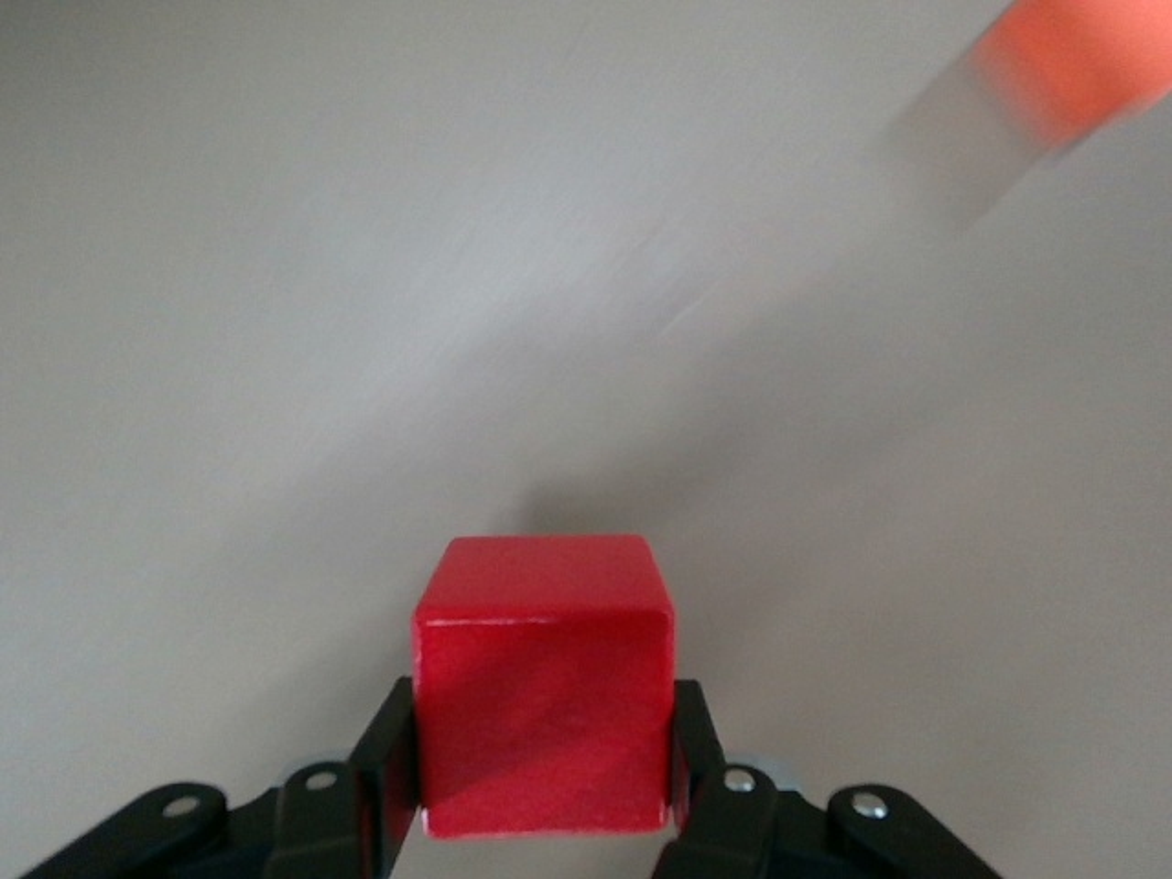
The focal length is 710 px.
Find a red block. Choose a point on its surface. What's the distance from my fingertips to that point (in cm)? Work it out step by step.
Where the fingertips would meet: at (547, 715), depth ≈ 16.4 cm
Red block: at (542, 636), depth ≈ 13.5 cm
Ahead = object depth − fingertip depth = 13.5 − 16.4 = -2.9 cm
Right of the fingertips ≈ 0.1 cm
Down from the fingertips ≈ -2.6 cm
Distance = √(ahead² + right² + down²) = √((-2.9)² + 0.1² + (-2.6)²) = 3.9 cm
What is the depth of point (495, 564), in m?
0.16
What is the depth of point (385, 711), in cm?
14.1
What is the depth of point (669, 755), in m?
0.14
